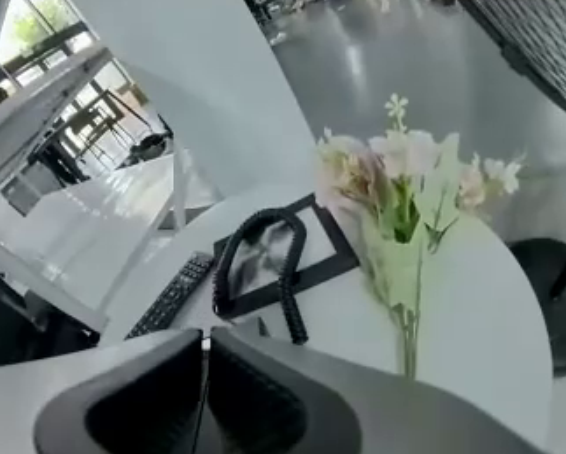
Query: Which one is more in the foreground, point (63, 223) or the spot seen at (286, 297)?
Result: spot seen at (286, 297)
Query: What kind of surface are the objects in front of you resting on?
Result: They are resting on a white table with a rounded edge.
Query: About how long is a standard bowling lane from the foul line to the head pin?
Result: It is 60 feet long, or about 18.3 meters.
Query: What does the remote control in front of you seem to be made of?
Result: It seems to be made of black plastic.
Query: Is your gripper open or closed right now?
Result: It looks closed.
